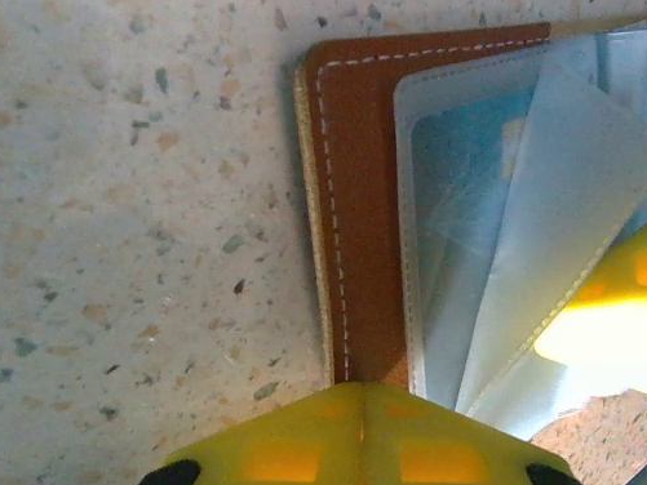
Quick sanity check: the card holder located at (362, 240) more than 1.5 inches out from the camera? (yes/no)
Yes.
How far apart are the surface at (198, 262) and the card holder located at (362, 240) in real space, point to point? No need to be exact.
1 inch.
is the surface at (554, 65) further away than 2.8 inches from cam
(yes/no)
Yes.
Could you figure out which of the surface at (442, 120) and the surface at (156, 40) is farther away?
The surface at (442, 120).
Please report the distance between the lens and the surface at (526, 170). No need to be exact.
4 inches.
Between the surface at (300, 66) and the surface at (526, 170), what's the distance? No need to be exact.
2 inches.
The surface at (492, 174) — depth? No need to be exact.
4 inches.
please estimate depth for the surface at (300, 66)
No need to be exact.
3 inches.
